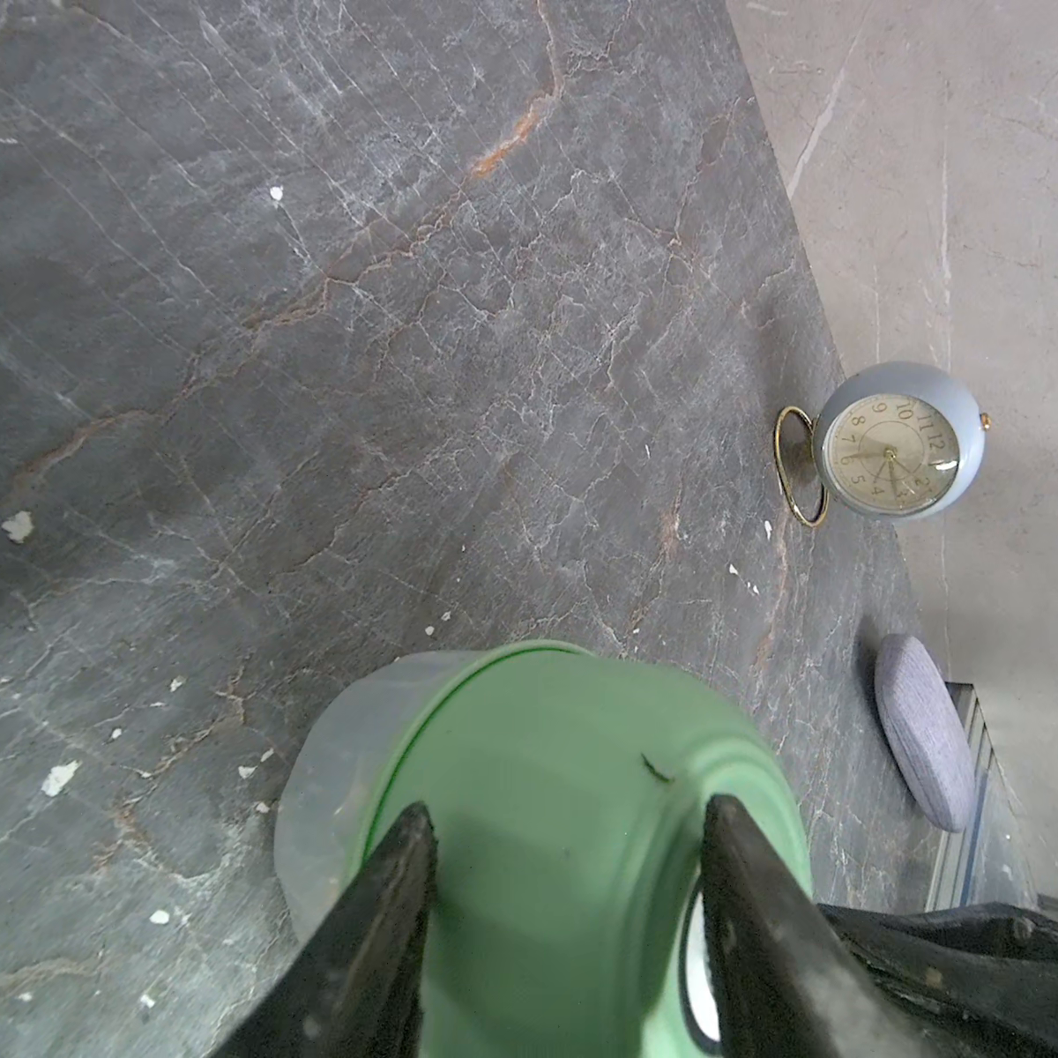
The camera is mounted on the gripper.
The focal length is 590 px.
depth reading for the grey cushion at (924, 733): 15.7 inches
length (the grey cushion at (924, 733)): 6.1 inches
